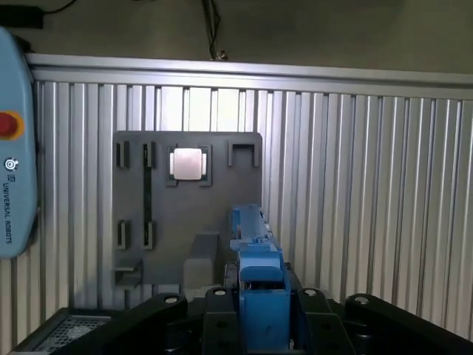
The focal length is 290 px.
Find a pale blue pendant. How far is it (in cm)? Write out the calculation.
Pixel: (14, 148)
Edges: (18, 48), (18, 254)
Size in pixels = 254 − 48 = 206 px
Physical size ≈ 26.6 cm
Depth = focal length × physical size / size in pixels = 290 × 26.6 / 206 = 37.4 cm
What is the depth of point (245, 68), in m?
0.406
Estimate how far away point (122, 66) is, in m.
0.400
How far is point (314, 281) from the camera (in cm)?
42.5
